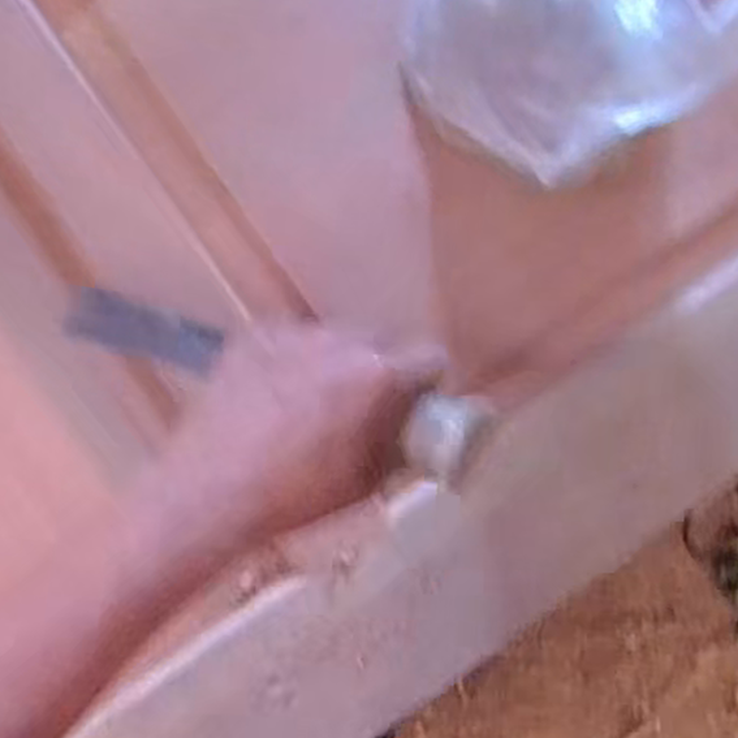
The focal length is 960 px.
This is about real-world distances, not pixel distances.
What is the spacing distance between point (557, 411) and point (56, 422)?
0.31 meters

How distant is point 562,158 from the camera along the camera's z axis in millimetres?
560

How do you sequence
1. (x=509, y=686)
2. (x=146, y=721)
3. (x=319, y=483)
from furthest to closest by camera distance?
(x=509, y=686) > (x=146, y=721) > (x=319, y=483)

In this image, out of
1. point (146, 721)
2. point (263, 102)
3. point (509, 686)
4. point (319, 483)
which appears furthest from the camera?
point (509, 686)

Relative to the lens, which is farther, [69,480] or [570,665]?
[570,665]

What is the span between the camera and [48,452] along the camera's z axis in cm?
57.8

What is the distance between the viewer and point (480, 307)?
600 millimetres

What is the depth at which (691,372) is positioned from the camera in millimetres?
605

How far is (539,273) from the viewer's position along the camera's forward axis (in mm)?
606

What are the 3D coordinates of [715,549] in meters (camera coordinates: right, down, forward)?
(0.500, 0.265, 1.400)

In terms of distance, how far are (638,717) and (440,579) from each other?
0.97 metres

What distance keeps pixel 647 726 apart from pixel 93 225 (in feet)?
3.84

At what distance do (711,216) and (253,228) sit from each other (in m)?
0.29

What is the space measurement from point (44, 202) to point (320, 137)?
0.18 meters

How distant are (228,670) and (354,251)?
264 mm

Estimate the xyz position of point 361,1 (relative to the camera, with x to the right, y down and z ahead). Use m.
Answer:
(-0.006, -0.230, 0.625)

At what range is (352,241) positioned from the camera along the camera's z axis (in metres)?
0.59

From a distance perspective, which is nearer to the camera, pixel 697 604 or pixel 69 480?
pixel 69 480

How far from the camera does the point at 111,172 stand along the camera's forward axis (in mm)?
601

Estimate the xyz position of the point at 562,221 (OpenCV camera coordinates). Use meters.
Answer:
(0.119, -0.090, 0.608)

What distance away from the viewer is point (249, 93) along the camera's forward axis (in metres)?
0.61

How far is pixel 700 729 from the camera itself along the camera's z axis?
4.676ft

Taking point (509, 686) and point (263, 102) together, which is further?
point (509, 686)
